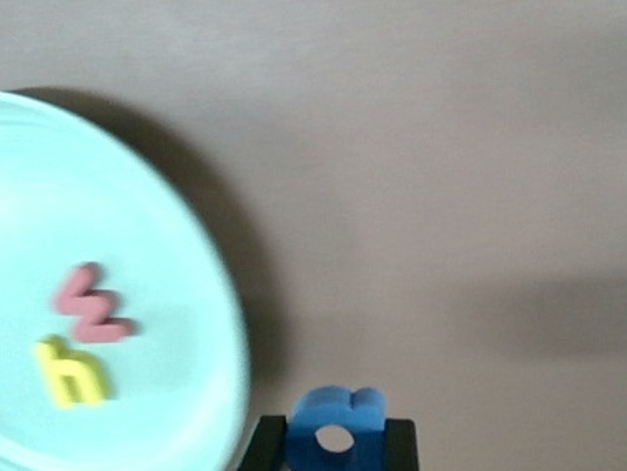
Comparing the spot at <261, 2> with the yellow hook-shaped letter located at <72, 373>, the object at greater depth is the yellow hook-shaped letter located at <72, 373>.
Depth-wise, of the spot at <293, 441> and the spot at <273, 283>, the nearer is the spot at <293, 441>.
In this image, the depth of the spot at <102, 325> is roughly 28.1 centimetres.
distance from the spot at <261, 2> to the spot at <102, 325> is roughly 14.8 centimetres
A string stretched from the spot at <112, 368> to the yellow hook-shaped letter located at <72, 373> would measure 1.7 centimetres.
The straight-line distance between the spot at <293, 441> and the spot at <361, 167> is 12.0 centimetres.
